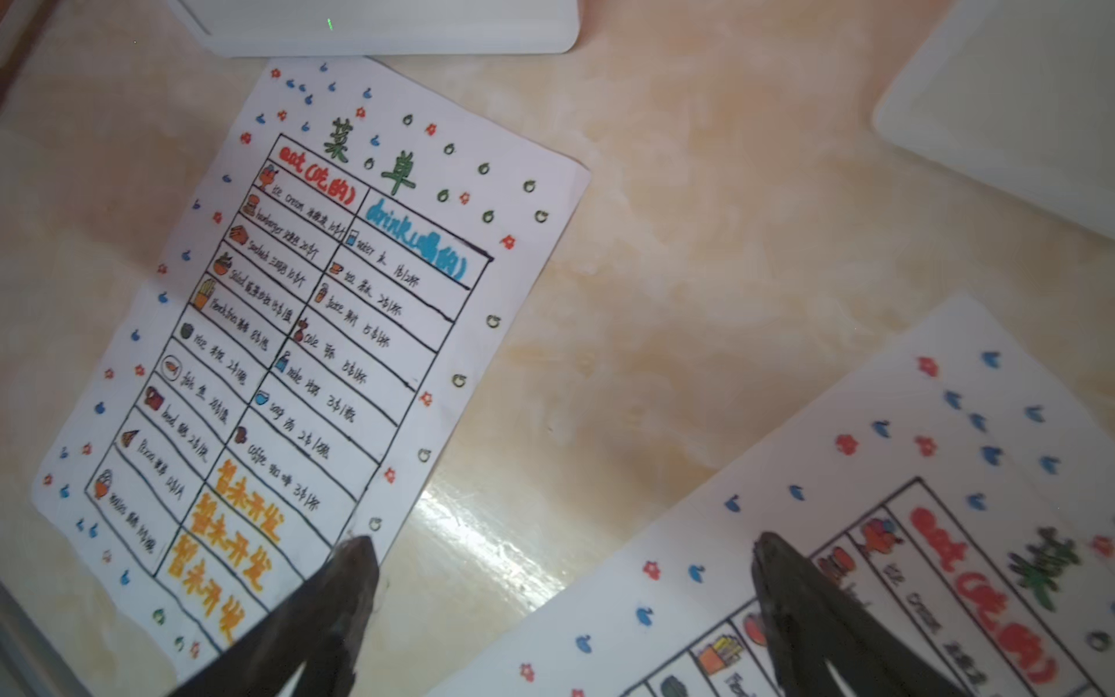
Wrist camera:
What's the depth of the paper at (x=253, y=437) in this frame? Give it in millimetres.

Roughly 199 mm from the viewpoint.

